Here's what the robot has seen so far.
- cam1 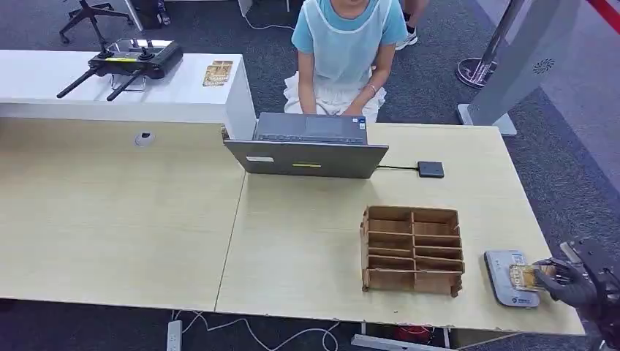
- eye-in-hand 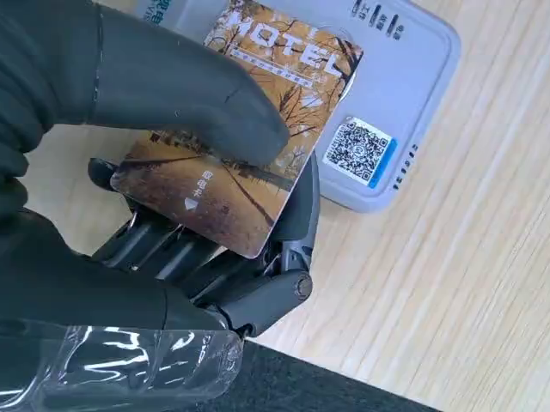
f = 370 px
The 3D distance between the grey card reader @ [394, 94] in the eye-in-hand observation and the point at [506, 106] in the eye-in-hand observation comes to six centimetres.
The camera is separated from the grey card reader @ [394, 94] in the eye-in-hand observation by sixteen centimetres.
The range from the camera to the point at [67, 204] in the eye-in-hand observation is eighteen centimetres.
